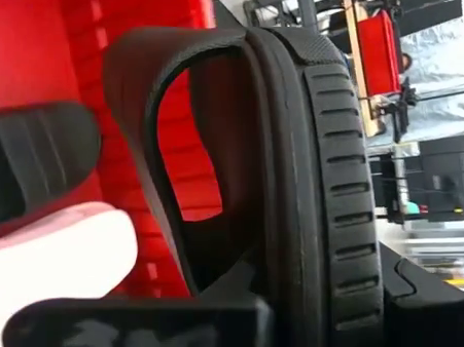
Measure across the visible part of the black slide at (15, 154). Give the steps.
True span ≈ 10.1 cm
Opposite edges: (7, 110), (27, 211)
Span in the image = √((27 − 7)² + (211 − 110)²) = 103 px
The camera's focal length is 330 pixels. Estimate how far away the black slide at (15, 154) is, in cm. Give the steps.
Distance = focal length × true span ÷ span in the image = 330 × 10.1 ÷ 103 = 32.4 cm
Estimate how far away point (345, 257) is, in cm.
6.4
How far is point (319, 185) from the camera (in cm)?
7.1
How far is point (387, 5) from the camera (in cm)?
274.9
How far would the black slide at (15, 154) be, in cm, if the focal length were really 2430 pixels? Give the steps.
Distance = focal length × true span ÷ span in the image = 2430 × 10.1 ÷ 103 = 238.3 cm
